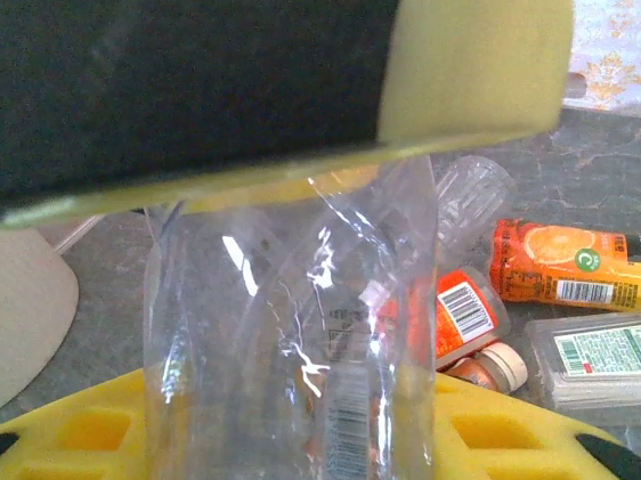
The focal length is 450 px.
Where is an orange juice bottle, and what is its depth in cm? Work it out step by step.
Location: (544, 263)
Opposite edges: (570, 304), (577, 228)
Size in the image = sqrt((577 - 570)^2 + (304 - 228)^2) = 76 px
Actual size: about 5.6 cm
Distance = focal length * actual size / size in the image = 450 * 5.6 / 76 = 33.2 cm
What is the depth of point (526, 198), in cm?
43.1
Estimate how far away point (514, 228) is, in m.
0.338
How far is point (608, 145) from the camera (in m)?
0.447
